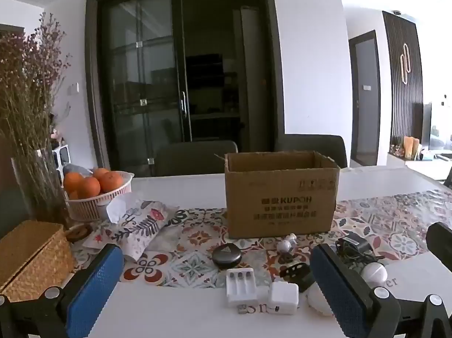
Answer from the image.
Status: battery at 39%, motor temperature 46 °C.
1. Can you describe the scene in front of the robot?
A white table with a patterned runner holds a cardboard box, a basket of orange fruit, a wicker box, dried flowers in a vase and several small black and white items. Chairs stand behind the table, with a dark-framed glass door further back. Black gripper parts with blue pads show at the lower edges of the picture.
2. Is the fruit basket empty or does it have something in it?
It has fruit in it
3. the round black case at (226,256) how wide
5 cm
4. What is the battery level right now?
The battery is at 39%.
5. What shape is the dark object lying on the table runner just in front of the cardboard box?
It is round and fairly flat.
6. Which is closer to the camera if you compare the round black case at (226,256) and the white square plug adapter at (283,298)?
the white square plug adapter
